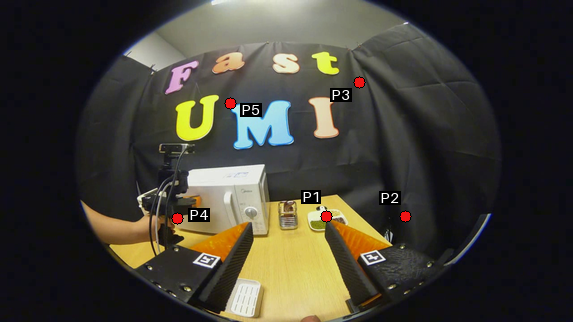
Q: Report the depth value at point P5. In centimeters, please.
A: approx. 74.4 cm
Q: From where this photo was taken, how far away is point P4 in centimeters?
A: approx. 41.1 cm
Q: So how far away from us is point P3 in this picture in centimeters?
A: approx. 77.7 cm
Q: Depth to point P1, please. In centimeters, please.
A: approx. 55.8 cm
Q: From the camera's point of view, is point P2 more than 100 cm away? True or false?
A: false
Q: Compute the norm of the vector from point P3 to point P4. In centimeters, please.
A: approx. 135.6 cm
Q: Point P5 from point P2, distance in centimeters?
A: approx. 128.3 cm
